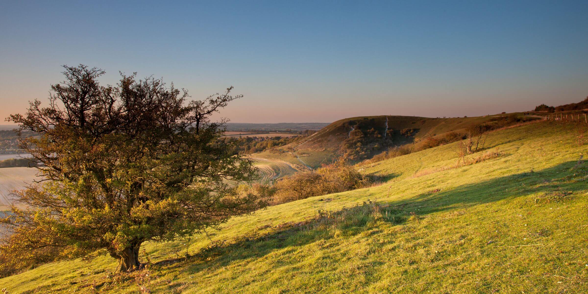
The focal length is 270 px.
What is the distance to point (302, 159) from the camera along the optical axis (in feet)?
229

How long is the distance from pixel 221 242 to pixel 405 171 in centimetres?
2578

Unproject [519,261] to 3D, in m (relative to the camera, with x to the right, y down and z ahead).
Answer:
(4.99, 2.53, 5.89)

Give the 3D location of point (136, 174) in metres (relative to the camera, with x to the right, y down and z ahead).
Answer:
(-5.77, 1.00, 9.77)

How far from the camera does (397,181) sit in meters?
27.1

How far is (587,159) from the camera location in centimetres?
1420

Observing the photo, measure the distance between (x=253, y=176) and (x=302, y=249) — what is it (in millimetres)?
4262

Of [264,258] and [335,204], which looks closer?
[264,258]

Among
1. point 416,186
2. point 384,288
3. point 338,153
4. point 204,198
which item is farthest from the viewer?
point 338,153

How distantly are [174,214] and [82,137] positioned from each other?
4419 mm

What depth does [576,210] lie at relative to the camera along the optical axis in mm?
8008

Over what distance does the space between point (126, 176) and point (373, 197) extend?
1536 centimetres

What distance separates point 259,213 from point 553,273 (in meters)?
17.3

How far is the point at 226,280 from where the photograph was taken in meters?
8.25

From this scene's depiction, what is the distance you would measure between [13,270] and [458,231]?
28.8m

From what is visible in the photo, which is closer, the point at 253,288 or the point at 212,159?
the point at 253,288

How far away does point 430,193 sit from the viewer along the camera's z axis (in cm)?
1553

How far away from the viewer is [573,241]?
20.4 ft

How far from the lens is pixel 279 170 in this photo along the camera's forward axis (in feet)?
197

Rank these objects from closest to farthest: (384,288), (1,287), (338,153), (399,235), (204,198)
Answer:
(384,288)
(399,235)
(204,198)
(1,287)
(338,153)

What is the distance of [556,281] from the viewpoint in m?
4.89

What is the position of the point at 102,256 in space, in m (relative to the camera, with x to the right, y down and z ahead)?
(-11.83, 6.77, 16.41)

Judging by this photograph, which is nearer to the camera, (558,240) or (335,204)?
(558,240)
